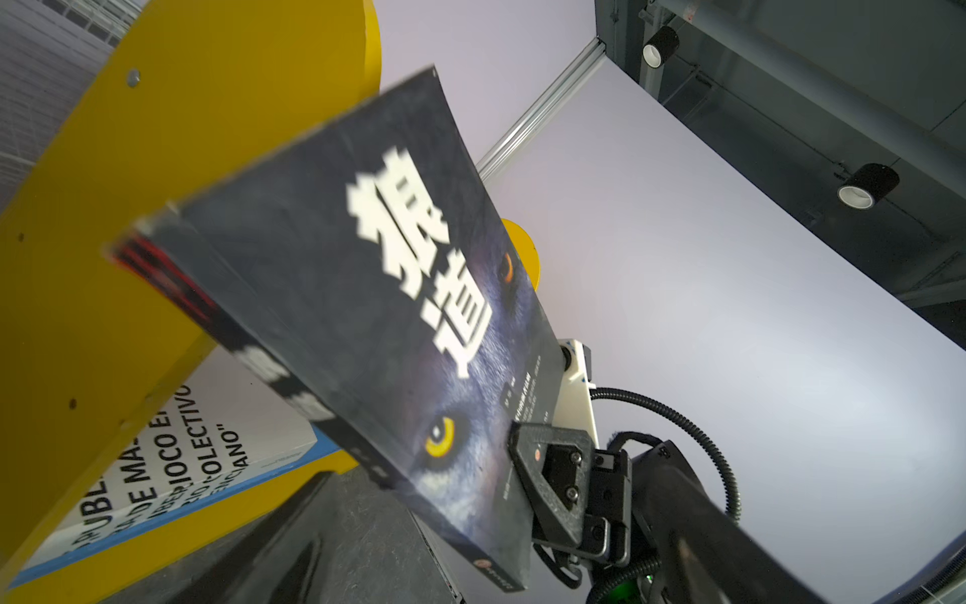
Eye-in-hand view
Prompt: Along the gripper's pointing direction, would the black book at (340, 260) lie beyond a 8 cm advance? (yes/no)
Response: no

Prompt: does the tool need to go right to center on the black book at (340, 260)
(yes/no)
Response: no

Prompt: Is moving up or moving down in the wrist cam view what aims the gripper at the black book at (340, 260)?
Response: up

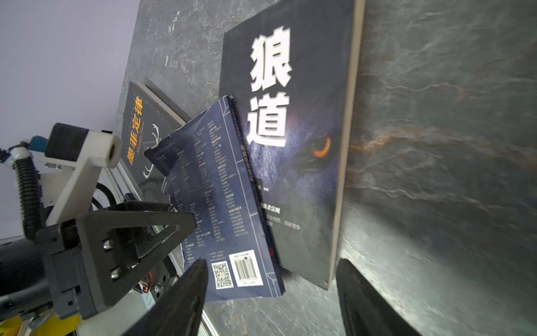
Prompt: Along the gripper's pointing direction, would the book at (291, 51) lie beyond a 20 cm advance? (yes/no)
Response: no

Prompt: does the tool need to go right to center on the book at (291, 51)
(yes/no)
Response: yes

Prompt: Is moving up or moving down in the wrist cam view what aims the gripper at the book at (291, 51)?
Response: up

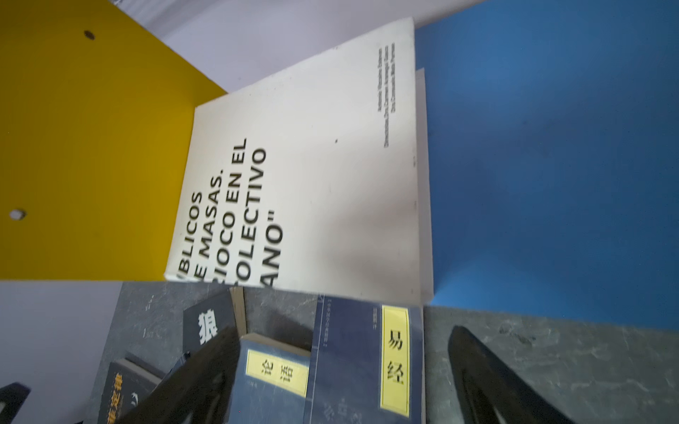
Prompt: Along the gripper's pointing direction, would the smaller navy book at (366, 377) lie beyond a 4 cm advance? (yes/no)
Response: yes

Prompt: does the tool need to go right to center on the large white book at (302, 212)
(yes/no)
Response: no

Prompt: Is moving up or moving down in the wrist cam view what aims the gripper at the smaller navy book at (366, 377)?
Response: down

